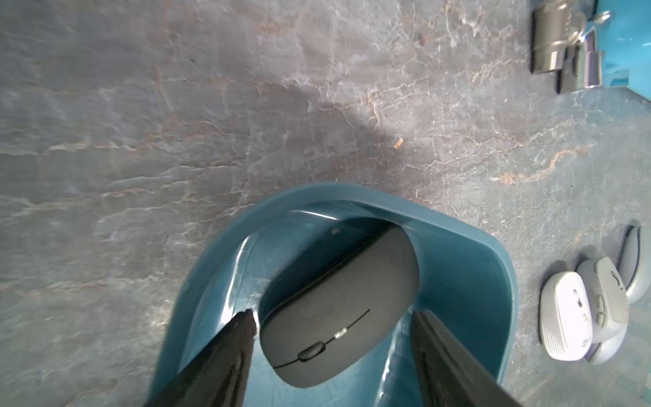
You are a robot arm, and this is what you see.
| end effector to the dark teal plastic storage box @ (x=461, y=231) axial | 22 mm |
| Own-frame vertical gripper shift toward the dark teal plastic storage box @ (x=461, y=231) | Up |
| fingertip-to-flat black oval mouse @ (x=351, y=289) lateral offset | Right: 13 mm |
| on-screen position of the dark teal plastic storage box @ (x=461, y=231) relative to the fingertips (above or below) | Above |
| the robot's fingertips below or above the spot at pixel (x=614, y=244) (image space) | Below |
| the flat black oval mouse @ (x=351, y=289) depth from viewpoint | 131 mm |
